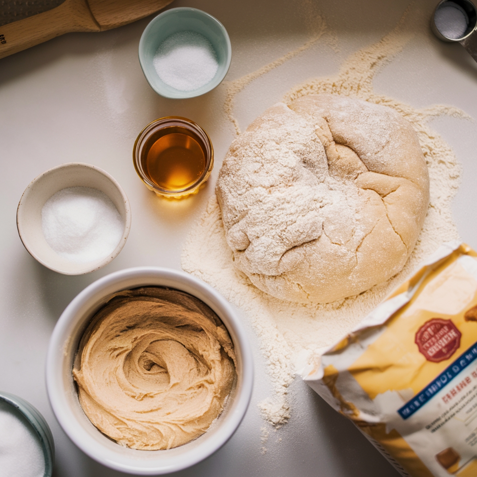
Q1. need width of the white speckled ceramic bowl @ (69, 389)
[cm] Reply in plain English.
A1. Side to side, the width of the white speckled ceramic bowl @ (69, 389) is about 15.4 cm.

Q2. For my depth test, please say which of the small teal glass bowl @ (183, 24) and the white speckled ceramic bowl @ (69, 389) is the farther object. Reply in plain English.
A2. Between the small teal glass bowl @ (183, 24) and the white speckled ceramic bowl @ (69, 389), the object deeper in the scene is the small teal glass bowl.

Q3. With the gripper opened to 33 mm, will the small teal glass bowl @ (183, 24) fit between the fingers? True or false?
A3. False

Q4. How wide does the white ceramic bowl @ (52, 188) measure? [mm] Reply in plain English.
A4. Width-wise, the white ceramic bowl @ (52, 188) comes in at 94 mm.

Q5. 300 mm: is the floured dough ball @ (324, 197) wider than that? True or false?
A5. False

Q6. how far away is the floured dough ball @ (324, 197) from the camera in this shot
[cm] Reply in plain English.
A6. The distance from the camera to the floured dough ball @ (324, 197) is 50.2 cm.

